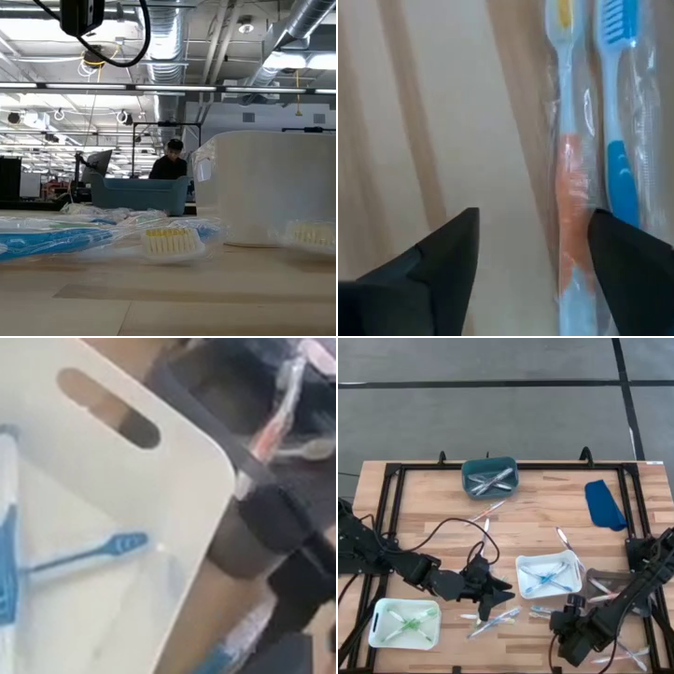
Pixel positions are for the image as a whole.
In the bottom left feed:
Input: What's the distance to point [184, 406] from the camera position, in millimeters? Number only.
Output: 374
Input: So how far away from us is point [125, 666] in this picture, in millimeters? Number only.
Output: 324
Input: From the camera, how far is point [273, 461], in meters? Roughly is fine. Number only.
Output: 0.49
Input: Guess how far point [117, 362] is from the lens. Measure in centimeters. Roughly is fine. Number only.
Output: 50
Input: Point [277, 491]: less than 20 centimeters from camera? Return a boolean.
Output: false
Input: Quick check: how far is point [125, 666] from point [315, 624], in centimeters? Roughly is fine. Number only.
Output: 15
